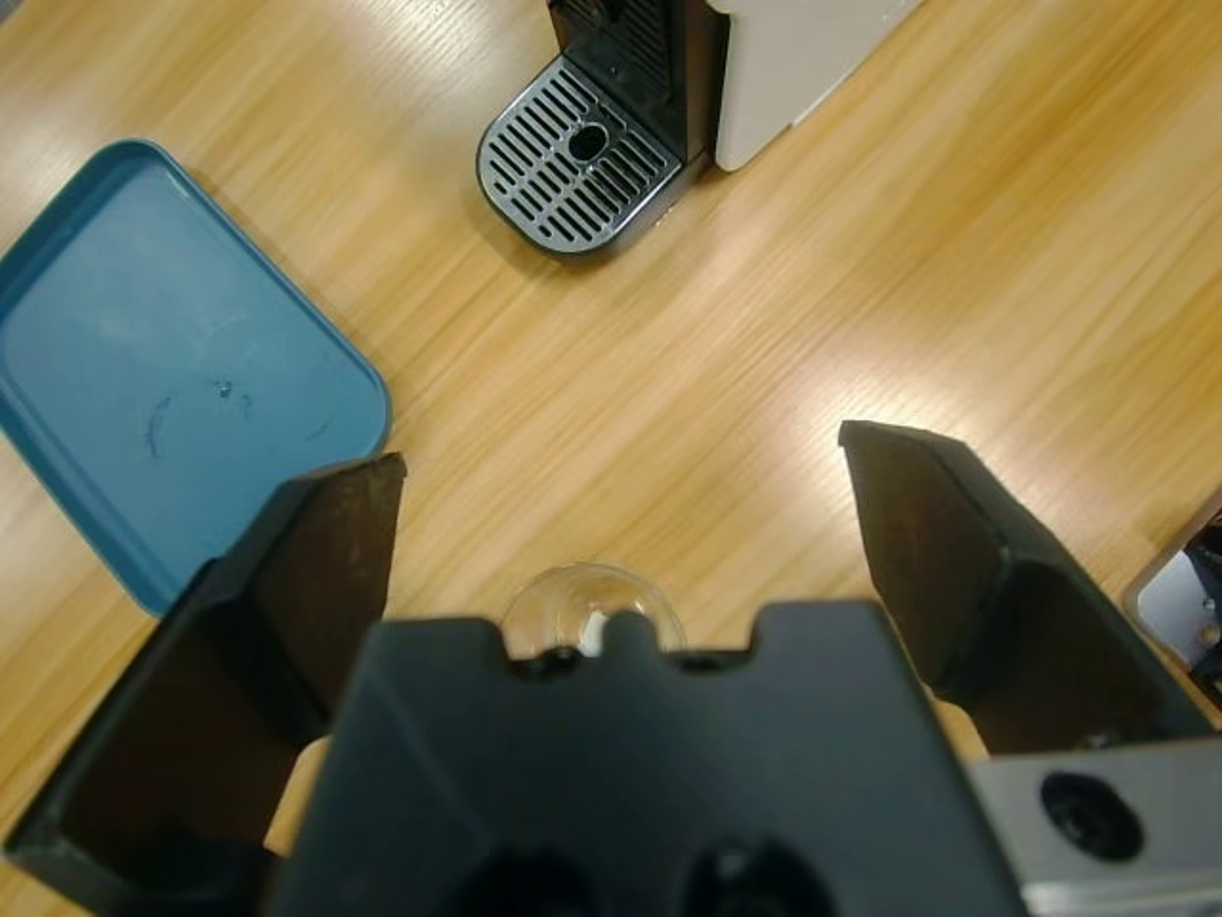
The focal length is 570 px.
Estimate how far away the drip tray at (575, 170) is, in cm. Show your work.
Actual span ≈ 8.2 cm
Opposite edges: (506, 108), (631, 224)
Apparent span = √((631 - 506)² + (224 - 108)²) = 171 px
Distance from the camera = focal length · actual span / apparent span = 570 · 8.2 / 171 = 27.3 cm
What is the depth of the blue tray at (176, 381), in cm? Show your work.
Actual span ≈ 17.2 cm
Opposite edges: (34, 469), (278, 269)
Apparent span = √((278 - 34)² + (469 - 269)²) = 315 px
Distance from the camera = focal length · actual span / apparent span = 570 · 17.2 / 315 = 31.1 cm
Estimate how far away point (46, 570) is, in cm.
29.6
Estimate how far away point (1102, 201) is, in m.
0.270
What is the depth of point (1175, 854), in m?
0.043
